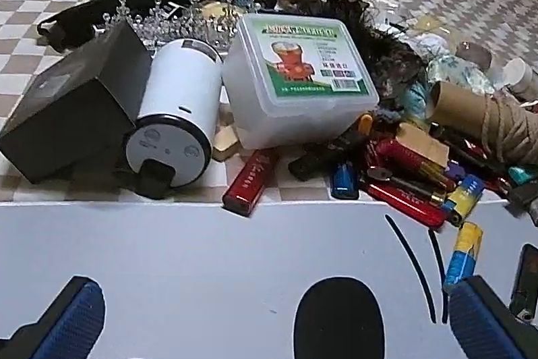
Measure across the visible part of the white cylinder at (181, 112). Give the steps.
Actual size ≈ 5.5 cm
Edge pixels: (142, 100), (216, 123)
Size in pixels = √((216 − 142)² + (123 − 100)²) = 77 px
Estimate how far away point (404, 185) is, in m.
0.34
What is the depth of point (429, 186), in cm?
34.3
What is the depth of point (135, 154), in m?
0.27
